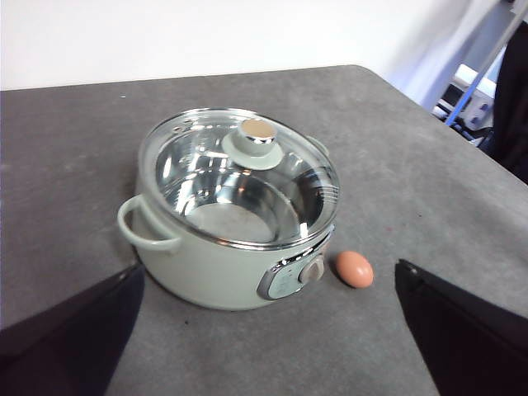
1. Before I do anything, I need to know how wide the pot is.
Around 217 mm, I'd say.
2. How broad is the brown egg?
Best guess: 50 mm.
